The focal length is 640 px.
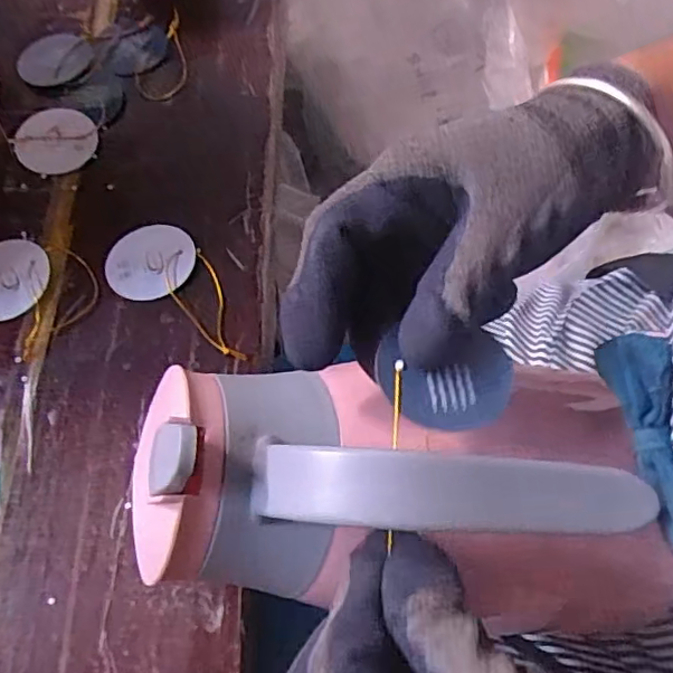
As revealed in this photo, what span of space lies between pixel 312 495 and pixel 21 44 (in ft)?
1.362

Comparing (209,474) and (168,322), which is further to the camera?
(168,322)

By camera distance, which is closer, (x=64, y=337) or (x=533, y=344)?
(x=64, y=337)

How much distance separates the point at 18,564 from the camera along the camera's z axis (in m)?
0.317

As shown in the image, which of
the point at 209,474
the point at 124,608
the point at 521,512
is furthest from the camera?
the point at 124,608

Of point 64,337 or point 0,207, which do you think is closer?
point 64,337

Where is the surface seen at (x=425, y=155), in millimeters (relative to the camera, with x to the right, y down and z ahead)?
(34, -69, 245)

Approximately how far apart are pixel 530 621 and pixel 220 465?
0.556 feet

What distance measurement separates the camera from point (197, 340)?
0.364m

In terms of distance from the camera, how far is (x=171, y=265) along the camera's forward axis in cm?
37.9

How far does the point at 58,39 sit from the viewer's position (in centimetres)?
45.2

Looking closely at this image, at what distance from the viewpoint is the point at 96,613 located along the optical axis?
306 mm

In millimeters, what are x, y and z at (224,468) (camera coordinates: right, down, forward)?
(-42, 49, 235)

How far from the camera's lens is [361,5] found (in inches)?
22.96

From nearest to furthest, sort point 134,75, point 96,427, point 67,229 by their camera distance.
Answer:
point 96,427
point 67,229
point 134,75

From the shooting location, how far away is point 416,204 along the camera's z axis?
241mm

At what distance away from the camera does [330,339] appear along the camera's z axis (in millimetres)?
244

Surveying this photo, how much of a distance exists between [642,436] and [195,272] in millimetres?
254

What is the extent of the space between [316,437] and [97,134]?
0.932 ft

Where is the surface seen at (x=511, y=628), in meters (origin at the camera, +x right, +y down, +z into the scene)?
(0.081, 0.135, 0.293)

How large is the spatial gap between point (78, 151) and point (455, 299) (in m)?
0.296

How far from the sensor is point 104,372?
358 mm

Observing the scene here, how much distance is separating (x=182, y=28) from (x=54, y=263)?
0.652 feet
